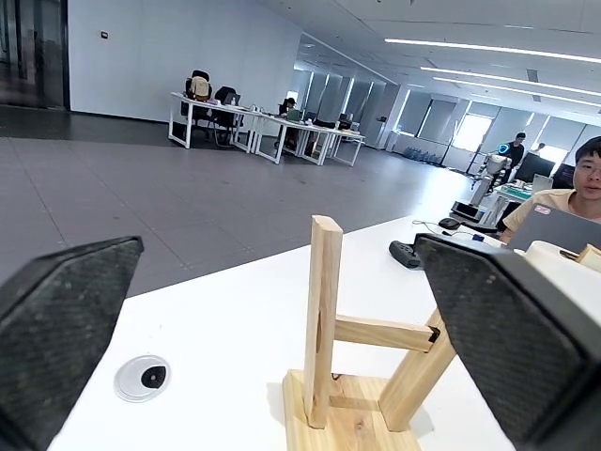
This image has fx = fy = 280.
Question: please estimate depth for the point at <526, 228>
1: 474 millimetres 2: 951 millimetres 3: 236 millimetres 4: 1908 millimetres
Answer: 2

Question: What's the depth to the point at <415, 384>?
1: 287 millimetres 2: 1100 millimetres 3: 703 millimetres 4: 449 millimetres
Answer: 1

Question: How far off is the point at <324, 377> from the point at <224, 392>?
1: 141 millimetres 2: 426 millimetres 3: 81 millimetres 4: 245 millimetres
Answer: 1

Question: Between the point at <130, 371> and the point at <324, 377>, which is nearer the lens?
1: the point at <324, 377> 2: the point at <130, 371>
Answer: 1

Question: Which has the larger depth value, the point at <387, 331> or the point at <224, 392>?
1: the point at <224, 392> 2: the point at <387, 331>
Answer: 1

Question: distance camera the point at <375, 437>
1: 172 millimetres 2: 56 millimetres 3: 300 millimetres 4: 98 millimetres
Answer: 3

